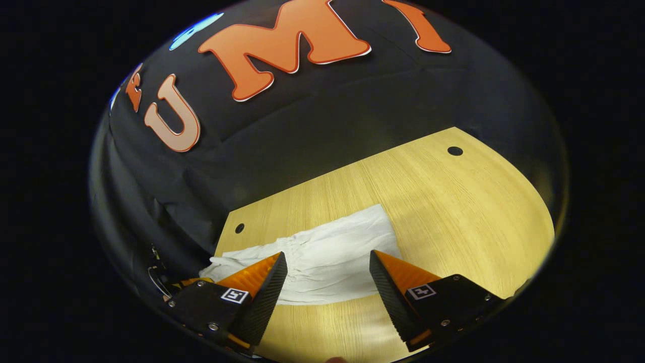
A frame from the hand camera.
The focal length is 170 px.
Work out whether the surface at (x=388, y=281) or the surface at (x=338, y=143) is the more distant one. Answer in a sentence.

The surface at (x=338, y=143) is the more distant one.

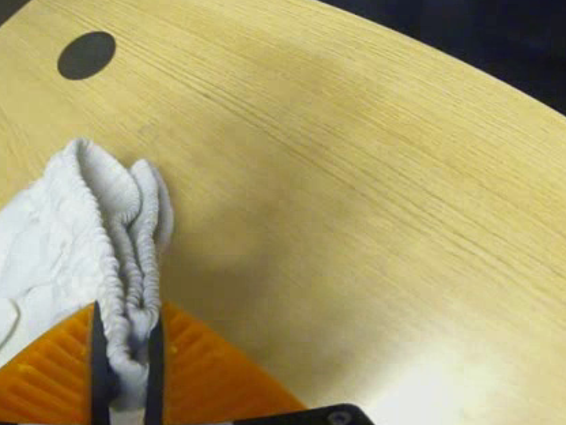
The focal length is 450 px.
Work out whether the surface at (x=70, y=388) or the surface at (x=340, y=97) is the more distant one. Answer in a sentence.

The surface at (x=340, y=97) is the more distant one.

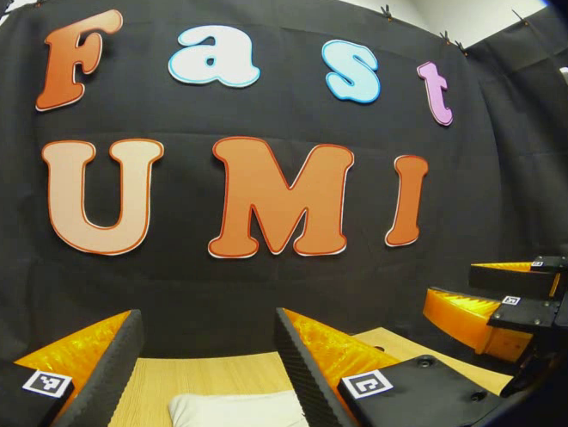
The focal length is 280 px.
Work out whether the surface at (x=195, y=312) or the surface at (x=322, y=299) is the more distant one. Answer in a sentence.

The surface at (x=322, y=299) is the more distant one.

